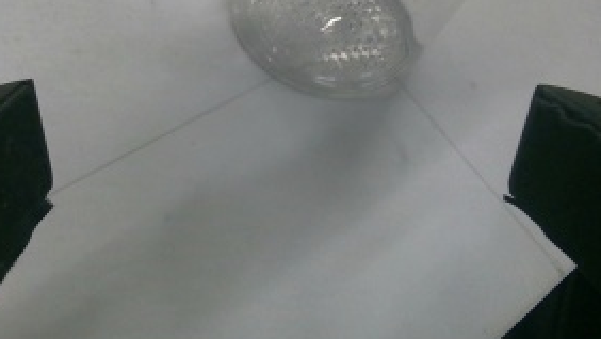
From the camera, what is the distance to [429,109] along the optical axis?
171 millimetres

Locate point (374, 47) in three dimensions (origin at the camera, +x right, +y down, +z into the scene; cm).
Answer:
(2.7, -4.6, 17.6)

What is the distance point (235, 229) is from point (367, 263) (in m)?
0.041

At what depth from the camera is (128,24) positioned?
157mm

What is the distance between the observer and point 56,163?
133 mm

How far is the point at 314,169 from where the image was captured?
152 millimetres

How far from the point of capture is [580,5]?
0.689ft

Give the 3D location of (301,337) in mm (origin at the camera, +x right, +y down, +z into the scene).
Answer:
(0, 46, 131)

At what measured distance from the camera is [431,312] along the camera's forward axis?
143 millimetres

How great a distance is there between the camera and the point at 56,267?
12.2 cm

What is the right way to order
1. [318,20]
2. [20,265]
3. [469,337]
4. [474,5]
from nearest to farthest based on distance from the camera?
[20,265] < [469,337] < [318,20] < [474,5]

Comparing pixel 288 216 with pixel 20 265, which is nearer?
pixel 20 265

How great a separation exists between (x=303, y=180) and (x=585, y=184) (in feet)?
0.286

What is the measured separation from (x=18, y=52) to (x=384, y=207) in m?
0.131

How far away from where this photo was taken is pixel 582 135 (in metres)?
0.073

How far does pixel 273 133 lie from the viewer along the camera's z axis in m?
0.153

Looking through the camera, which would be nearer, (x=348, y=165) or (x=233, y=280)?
(x=233, y=280)

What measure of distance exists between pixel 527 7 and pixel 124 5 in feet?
0.544

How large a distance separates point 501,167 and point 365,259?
0.204ft

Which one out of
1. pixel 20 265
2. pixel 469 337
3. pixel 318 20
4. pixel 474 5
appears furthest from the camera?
pixel 474 5

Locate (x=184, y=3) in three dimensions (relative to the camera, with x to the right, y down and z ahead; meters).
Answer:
(-0.043, -0.062, 0.165)

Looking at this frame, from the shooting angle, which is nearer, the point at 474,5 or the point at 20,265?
the point at 20,265
